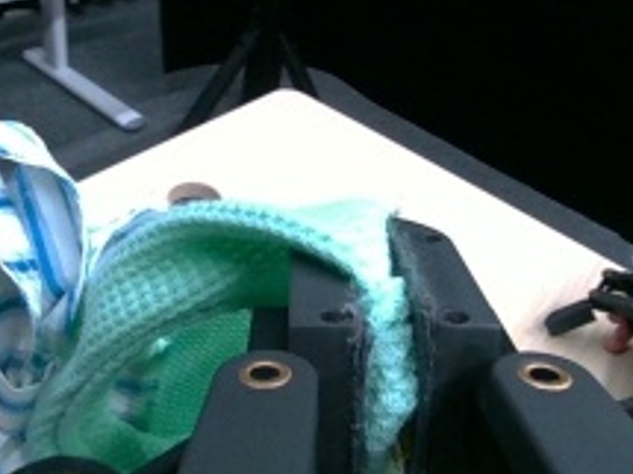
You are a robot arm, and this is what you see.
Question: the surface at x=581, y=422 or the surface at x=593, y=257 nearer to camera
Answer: surface at x=581, y=422

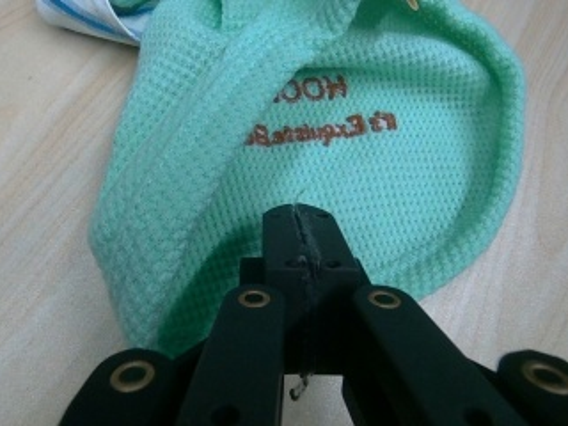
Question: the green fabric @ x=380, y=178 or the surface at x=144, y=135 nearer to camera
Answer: surface at x=144, y=135

